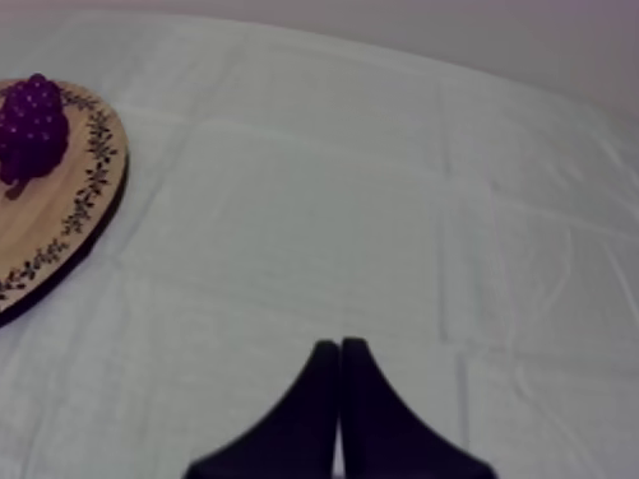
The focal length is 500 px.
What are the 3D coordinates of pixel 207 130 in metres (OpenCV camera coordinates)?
(-0.098, -0.095, 0.418)

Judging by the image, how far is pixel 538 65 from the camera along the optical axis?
1.937 ft

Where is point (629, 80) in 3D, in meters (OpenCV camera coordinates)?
(0.435, -0.229, 0.578)

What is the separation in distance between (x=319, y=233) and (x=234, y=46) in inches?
11.63

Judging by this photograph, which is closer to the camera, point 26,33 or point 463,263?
point 463,263

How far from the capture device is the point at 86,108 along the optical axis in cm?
39.5

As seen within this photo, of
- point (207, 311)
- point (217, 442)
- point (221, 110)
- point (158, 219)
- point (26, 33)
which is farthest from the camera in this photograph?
point (26, 33)

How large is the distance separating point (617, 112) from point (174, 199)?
0.621 m

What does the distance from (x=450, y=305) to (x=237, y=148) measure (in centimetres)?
21.4

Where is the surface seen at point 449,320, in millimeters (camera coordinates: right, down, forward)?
(89, 56, 331)

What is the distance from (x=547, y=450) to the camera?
0.277 m

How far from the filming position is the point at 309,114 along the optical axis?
0.462 m

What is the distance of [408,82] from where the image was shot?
1.782 feet

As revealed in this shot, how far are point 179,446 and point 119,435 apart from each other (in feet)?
0.110

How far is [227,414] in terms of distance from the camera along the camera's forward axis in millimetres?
257

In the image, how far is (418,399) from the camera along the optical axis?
29.0cm

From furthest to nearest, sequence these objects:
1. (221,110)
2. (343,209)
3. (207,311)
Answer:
(221,110), (343,209), (207,311)

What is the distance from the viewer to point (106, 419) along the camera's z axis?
0.238 metres

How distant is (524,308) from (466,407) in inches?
4.03

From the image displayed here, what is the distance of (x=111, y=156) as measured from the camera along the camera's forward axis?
359 mm

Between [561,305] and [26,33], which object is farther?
[26,33]

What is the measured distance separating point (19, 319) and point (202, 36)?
401 millimetres

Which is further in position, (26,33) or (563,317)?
(26,33)
